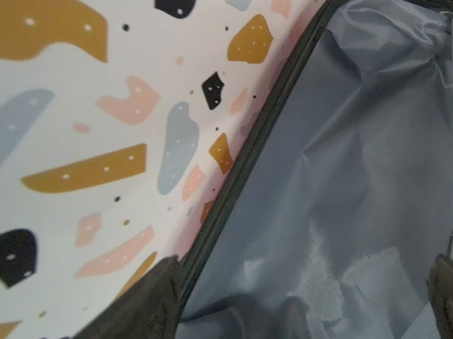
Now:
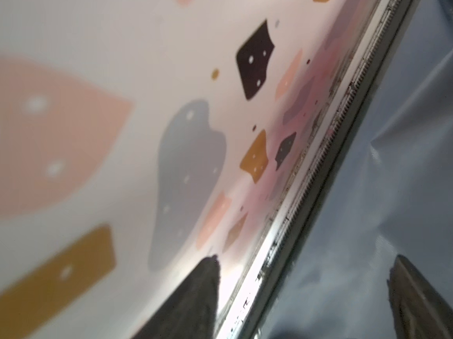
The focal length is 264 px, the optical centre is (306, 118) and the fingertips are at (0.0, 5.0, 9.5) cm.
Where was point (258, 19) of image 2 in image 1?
[212, 70]
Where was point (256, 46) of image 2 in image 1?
[212, 83]
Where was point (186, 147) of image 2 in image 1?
[181, 124]
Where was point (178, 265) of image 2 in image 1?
[171, 201]
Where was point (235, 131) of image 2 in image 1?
[204, 125]
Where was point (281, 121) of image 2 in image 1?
[238, 132]
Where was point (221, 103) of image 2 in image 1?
[195, 107]
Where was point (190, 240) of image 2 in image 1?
[178, 188]
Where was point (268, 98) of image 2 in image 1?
[224, 112]
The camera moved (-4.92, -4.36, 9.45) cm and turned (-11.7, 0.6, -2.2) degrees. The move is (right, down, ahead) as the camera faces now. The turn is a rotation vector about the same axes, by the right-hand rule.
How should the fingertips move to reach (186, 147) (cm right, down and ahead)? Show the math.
Same point in image 1: (181, 124)
Lens distortion: small
Corrected for the turn = (181, 124) rotated by (11.7, -0.6, 2.2) degrees = (176, 64)
Parallax in y = 64 − 147 = -83 px
Pixels from centre = 64 − 118 = -54 px
Depth = (focal length × move down − pixels from centre × move ahead) / parallax = (264 × (-4.36) − (-54) × 9.45) / (-83) = (-1151.04 − (-510.3)) / (-83) = -640.74 / (-83) = 7.7 cm
Right of the camera = (x − centre x) × depth / focal length = (186 − 306) × 7.7 / 264 = -3.5 cm
Down from the camera = (y − centre y) × depth / focal length = (147 − 118) × 7.7 / 264 = 0.8 cm
Offset = (right, down, depth) − fingertips = (-3.5, 0.8, 7.7) − (0.0, 5.0, 9.5) = (-3.5, -4.2, -1.8) cm
Between the fingers? no
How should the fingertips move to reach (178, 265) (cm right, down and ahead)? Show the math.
Same point in image 1: (171, 201)
Lens distortion: small
Corrected for the turn = (171, 201) rotated by (11.7, -0.6, 2.2) degrees = (171, 140)
Parallax in y = 140 − 265 = -125 px
Pixels from centre = 140 − 118 = 22 px
Depth = (focal length × move down − pixels from centre × move ahead) / parallax = (264 × (-4.36) − 22 × 9.45) / (-125) = (-1151.04 − 207.9) / (-125) = -1358.94 / (-125) = 10.9 cm
Right of the camera ≈ -5.3 cm
Down from the camera ≈ 5.7 cm
Offset = (right, down, depth) − fingertips = (-5.3, 5.7, 10.9) − (0.0, 5.0, 9.5) = (-5.3, 0.7, 1.4) cm
Between the fingers? no
